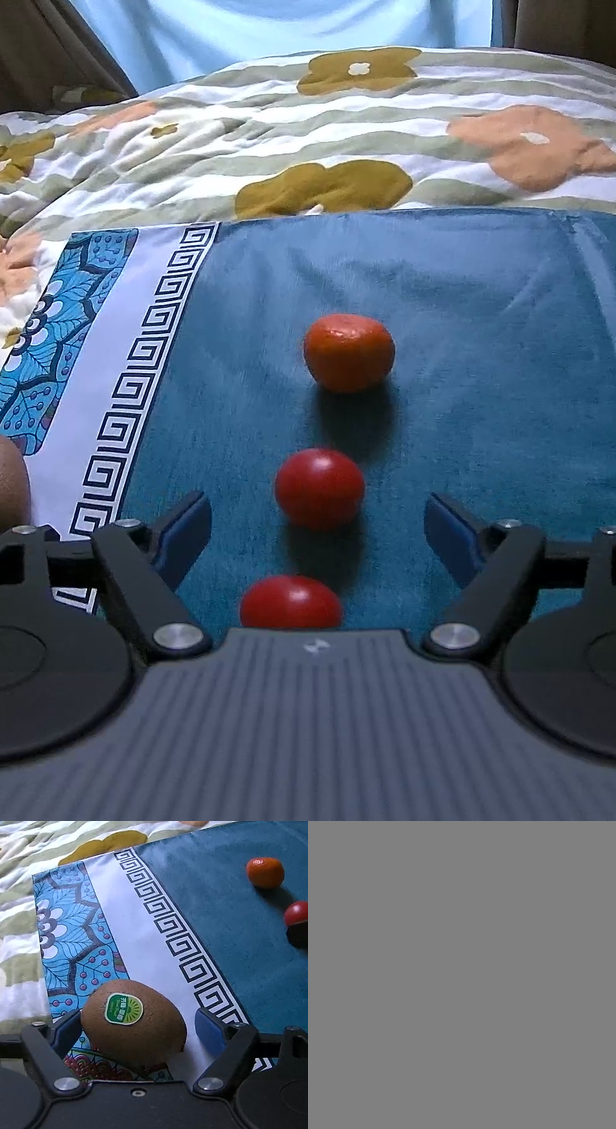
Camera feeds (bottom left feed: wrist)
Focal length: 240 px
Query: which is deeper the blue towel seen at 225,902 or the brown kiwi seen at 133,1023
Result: blue towel
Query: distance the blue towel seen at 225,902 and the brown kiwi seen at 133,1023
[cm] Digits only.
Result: 15.1
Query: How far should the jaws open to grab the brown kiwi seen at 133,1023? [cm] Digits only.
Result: 6.0
